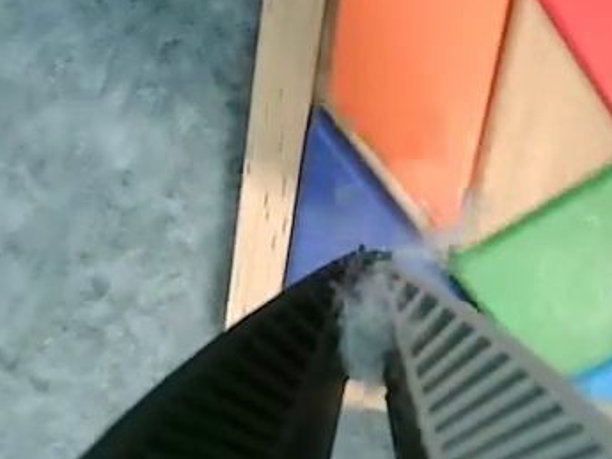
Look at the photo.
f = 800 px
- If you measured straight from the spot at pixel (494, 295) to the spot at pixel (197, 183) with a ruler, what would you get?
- approximately 2.2 inches
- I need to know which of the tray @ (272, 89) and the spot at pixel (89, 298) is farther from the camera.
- the spot at pixel (89, 298)
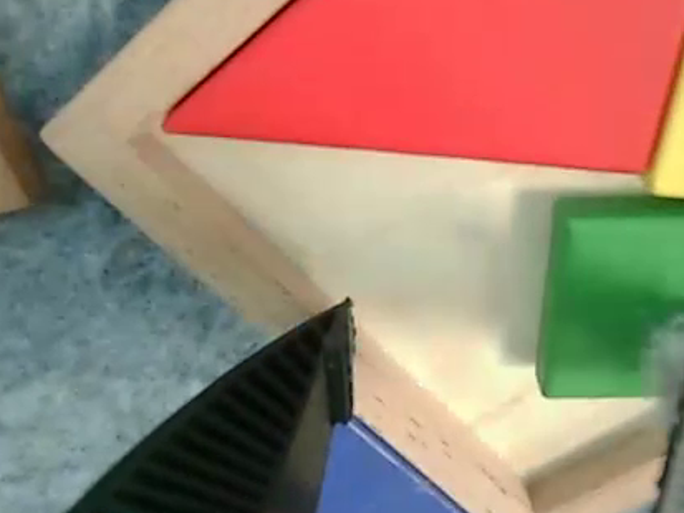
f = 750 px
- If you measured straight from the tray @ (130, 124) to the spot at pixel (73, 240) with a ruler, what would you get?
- approximately 1.2 inches
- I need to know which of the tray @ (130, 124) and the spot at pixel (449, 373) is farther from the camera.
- the spot at pixel (449, 373)
